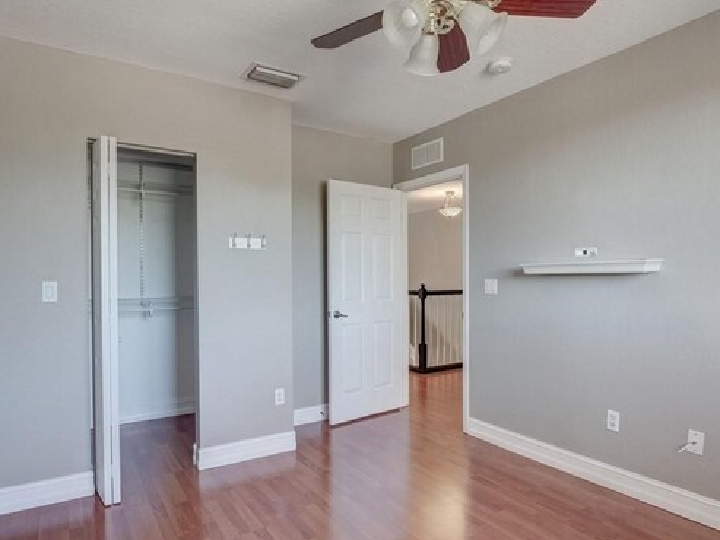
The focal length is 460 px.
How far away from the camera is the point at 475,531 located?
2220 mm

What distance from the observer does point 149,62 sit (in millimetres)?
2832

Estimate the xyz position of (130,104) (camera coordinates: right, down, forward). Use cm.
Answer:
(-141, -102, 285)

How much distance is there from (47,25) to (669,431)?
3934 mm

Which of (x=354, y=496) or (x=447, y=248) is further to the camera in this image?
(x=447, y=248)

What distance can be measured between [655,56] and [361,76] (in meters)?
1.69

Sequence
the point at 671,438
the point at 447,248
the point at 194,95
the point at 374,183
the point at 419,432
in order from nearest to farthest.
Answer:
the point at 671,438, the point at 194,95, the point at 419,432, the point at 374,183, the point at 447,248

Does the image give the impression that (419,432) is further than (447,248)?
No

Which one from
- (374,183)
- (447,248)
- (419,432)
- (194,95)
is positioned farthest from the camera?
(447,248)

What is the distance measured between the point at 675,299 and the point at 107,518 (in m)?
3.23

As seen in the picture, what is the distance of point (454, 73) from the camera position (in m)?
3.01

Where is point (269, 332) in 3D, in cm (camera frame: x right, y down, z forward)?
(-66, 45, 331)

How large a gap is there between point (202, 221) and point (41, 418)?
146 cm

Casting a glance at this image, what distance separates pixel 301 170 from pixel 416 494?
2.73 m

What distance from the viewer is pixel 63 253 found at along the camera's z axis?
8.58ft

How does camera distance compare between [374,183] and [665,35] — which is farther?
[374,183]

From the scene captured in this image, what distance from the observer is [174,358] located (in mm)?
4203

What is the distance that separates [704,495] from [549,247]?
160 cm

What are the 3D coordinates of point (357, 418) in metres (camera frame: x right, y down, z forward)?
(-0.03, 1.31, 4.01)

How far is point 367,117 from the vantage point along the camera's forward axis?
3.82 m

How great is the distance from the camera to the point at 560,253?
3036 millimetres

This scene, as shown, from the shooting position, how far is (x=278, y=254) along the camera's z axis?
132 inches

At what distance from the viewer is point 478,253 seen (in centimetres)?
361
